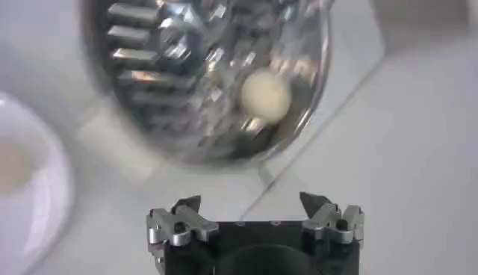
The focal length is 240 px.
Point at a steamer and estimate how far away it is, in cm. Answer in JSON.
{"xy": [160, 82], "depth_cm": 29.7}
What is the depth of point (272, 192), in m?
0.587
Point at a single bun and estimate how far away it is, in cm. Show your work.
Location: (264, 97)
Opposite edges: (243, 83), (289, 108)
Size in pixels = sqrt((289 - 243)^2 + (108 - 83)^2) = 52 px
True size: about 7.3 cm
Depth = focal length * true size / size in pixels = 240 * 7.3 / 52 = 33.7 cm
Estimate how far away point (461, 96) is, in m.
0.500
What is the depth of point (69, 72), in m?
0.366
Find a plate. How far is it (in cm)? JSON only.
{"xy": [33, 194], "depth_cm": 35.6}
